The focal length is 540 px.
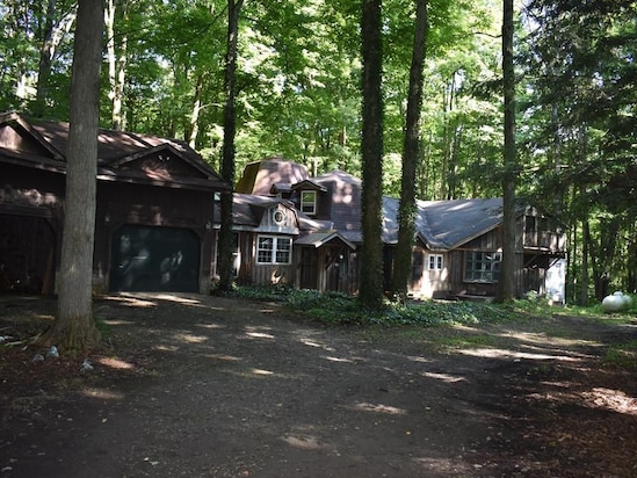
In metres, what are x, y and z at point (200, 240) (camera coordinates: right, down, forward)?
(-4.15, 0.06, 19.18)

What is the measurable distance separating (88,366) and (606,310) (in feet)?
79.2

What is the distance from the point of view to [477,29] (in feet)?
76.6

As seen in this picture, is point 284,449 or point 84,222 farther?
point 84,222

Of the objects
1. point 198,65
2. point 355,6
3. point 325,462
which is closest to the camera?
point 325,462

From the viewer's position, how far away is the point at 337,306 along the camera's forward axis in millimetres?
16004

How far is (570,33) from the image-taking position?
8515mm

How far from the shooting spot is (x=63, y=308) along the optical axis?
28.2 ft

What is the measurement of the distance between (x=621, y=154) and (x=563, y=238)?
24.8 meters

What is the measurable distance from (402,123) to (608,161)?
27034mm

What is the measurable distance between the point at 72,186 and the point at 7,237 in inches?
457

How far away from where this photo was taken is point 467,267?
2968cm

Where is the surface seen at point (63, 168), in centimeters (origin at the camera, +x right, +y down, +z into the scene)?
(-685, -189, 1479)

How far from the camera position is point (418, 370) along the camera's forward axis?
9529 millimetres

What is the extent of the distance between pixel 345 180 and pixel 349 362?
20653mm

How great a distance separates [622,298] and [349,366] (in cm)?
2089

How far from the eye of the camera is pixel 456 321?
15.9m

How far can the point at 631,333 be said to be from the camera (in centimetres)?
1629

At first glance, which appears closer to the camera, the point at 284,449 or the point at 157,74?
the point at 284,449

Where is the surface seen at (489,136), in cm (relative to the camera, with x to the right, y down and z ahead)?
(1134, -682, 3562)

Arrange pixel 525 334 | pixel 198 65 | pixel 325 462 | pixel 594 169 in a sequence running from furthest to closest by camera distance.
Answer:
pixel 198 65, pixel 525 334, pixel 594 169, pixel 325 462

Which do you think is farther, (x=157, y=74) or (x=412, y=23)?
(x=157, y=74)

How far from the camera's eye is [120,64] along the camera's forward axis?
82.5 ft
